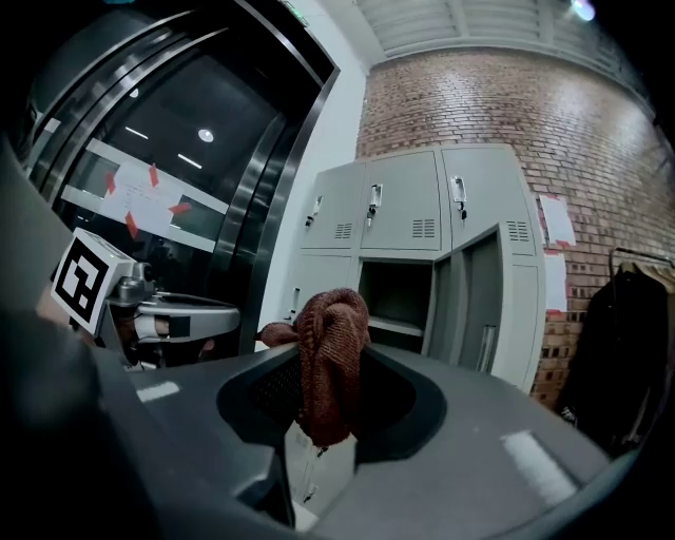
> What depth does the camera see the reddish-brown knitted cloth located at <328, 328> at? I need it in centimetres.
The camera is 7.7 centimetres from the reddish-brown knitted cloth located at <328, 328>.
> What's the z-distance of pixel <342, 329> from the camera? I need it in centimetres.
7.5 centimetres from the camera.
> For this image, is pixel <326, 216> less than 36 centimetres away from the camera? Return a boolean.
false
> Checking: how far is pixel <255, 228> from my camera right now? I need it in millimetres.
That's 619 millimetres.
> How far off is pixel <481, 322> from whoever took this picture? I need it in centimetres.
Maybe 20.2 centimetres.
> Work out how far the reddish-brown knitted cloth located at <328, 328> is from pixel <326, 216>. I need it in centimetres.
Estimated: 64.4 centimetres.
